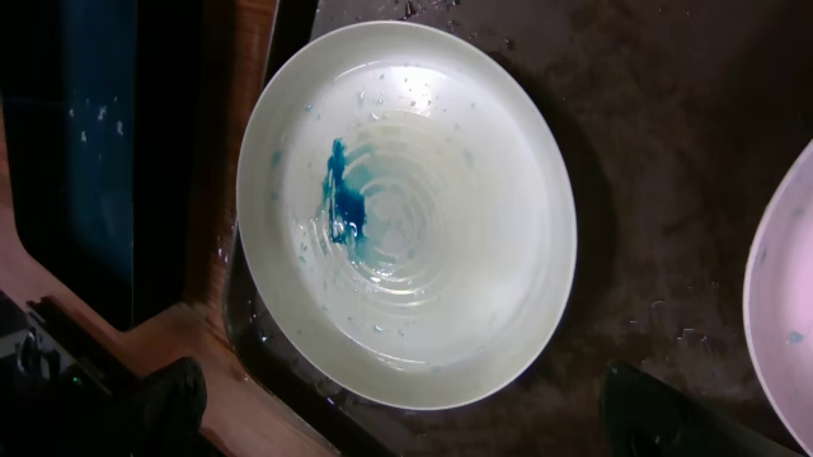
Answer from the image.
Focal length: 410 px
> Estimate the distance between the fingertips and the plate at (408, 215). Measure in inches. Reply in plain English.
The plate at (408, 215) sits 4.7 inches from the gripper's fingertips.
